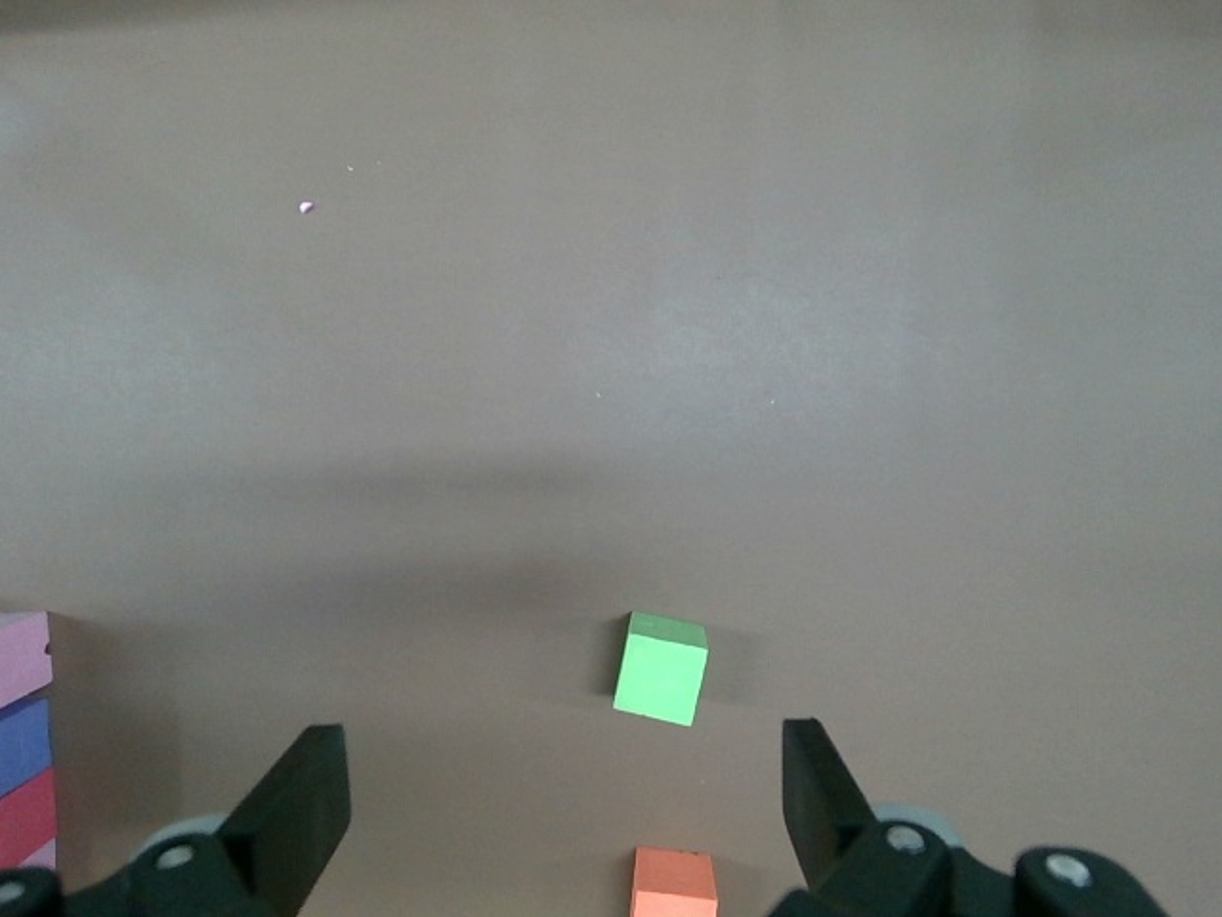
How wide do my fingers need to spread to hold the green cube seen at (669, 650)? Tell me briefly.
roughly 0.059 metres

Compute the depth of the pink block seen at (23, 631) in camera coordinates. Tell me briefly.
Maybe 0.580 metres.

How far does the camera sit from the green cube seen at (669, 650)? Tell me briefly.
About 0.543 metres from the camera.

